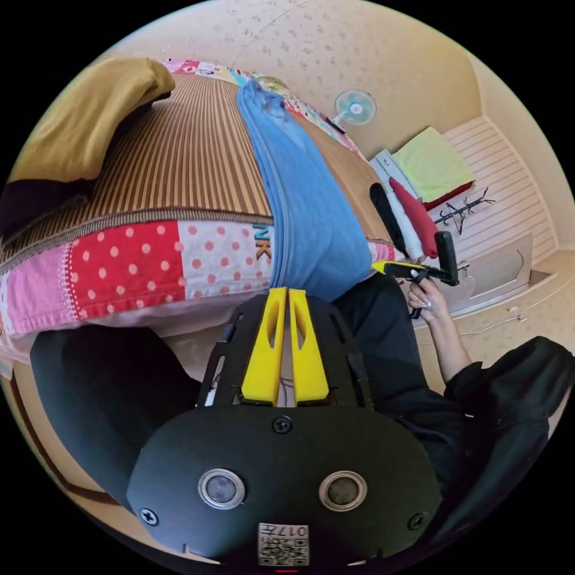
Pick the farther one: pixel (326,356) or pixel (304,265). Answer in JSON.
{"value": "pixel (304,265)"}
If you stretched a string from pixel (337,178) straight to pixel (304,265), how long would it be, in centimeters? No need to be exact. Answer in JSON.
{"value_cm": 46}
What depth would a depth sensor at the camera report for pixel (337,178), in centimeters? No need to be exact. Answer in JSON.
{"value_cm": 50}
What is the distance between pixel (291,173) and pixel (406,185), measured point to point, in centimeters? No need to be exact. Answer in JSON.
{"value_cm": 216}
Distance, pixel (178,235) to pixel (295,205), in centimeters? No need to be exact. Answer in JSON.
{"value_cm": 18}
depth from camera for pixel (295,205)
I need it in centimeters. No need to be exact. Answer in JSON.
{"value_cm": 25}
